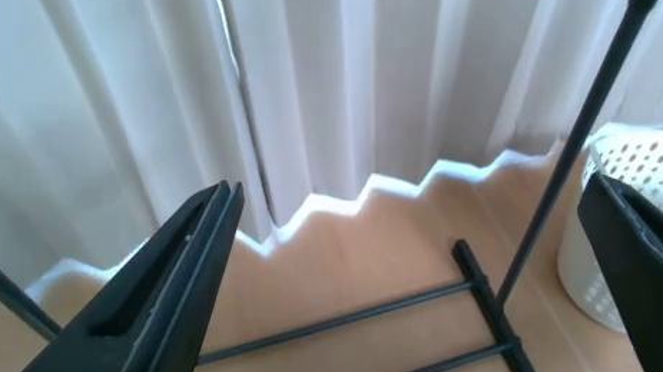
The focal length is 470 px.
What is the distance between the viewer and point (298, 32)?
894 mm

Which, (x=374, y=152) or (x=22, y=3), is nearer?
(x=22, y=3)

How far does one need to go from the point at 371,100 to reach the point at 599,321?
72.9cm

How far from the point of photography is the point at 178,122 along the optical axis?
37.37 inches

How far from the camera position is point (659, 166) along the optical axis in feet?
3.355

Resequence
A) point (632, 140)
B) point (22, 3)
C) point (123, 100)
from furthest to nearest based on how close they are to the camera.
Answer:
point (632, 140) → point (123, 100) → point (22, 3)

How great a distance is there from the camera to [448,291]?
1.078 m

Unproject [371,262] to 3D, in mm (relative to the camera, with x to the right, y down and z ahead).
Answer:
(103, 192, 1163)

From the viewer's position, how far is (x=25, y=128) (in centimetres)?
86.1

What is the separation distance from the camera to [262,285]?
3.724 feet

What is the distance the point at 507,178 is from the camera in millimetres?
1336

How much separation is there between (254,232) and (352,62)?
479mm

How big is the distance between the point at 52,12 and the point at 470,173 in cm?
103.8

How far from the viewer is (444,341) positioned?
101.3 centimetres

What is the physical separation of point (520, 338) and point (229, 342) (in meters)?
0.642

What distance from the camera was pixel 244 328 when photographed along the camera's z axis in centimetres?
106.2

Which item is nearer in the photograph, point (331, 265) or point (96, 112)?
point (96, 112)

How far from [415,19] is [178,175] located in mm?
581

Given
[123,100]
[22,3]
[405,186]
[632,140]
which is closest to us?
[22,3]

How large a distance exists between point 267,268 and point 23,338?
0.545 metres

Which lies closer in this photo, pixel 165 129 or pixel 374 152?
pixel 165 129

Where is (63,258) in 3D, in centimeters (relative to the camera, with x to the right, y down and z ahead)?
(-63.4, 17.4, 116.6)

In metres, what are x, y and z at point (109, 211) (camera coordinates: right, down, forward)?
(-0.479, 0.056, 1.064)
